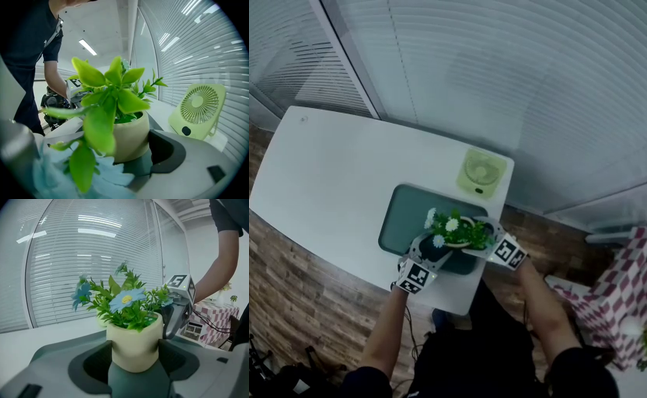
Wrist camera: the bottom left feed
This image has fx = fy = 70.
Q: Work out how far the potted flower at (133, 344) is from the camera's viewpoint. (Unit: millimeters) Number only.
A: 66
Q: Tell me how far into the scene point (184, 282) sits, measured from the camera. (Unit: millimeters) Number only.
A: 145
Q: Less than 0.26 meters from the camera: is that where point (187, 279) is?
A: Yes.
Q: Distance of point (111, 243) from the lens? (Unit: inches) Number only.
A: 15.0
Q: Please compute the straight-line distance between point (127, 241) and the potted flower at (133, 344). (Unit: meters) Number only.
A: 0.544
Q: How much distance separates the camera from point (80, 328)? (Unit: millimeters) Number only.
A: 303
